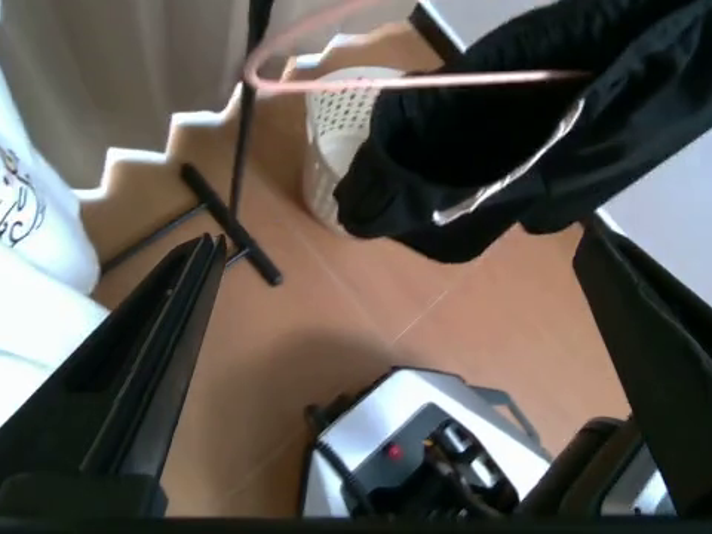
Is it the case that the spot at pixel column 398, row 399 lies farther from the camera than the spot at pixel column 377, row 63? (Y/N) -> N
Estimate the distance between the camera and the spot at pixel column 42, row 307. -> approx. 0.43m
Work out how far the spot at pixel column 377, row 63 is from the spot at pixel column 177, row 52. -> approx. 0.82m
Range to the spot at pixel column 177, row 52? -> approx. 1.03m
Work out how far the spot at pixel column 165, row 193 is from the camera's viewpoint. -> approx. 1.32m
Give me the depth of the spot at pixel column 288, row 377. -> approx. 1.28m
What distance separates the spot at pixel column 505, row 284 from the camera? -> approx. 1.56m
